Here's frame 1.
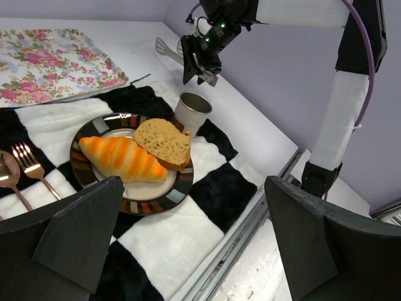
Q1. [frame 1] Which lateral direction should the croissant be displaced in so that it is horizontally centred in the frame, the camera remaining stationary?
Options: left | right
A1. right

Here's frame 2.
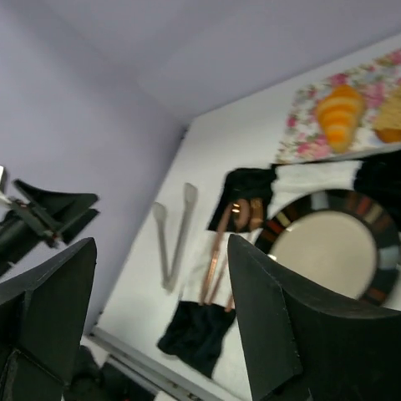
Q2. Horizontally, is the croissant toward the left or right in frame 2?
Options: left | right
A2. right

